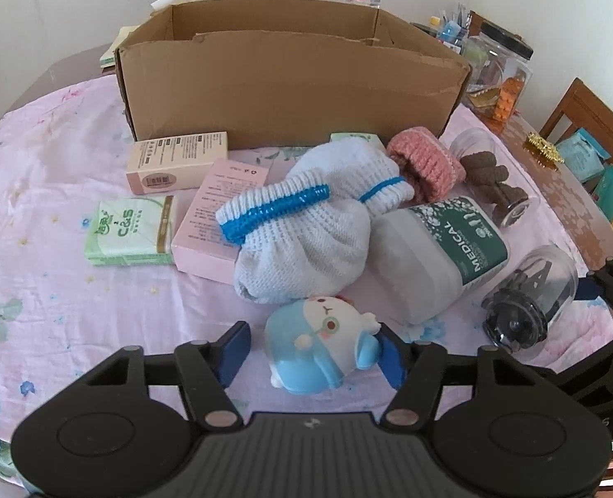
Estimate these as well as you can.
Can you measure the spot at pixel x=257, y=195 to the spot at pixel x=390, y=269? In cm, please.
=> 8.6 cm.
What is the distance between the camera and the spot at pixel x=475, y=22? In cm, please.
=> 100.3 cm.
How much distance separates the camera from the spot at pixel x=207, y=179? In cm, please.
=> 18.8 cm.
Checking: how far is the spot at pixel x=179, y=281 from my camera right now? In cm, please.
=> 17.4 cm.
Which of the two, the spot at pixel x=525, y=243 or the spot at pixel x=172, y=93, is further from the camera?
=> The spot at pixel x=525, y=243.
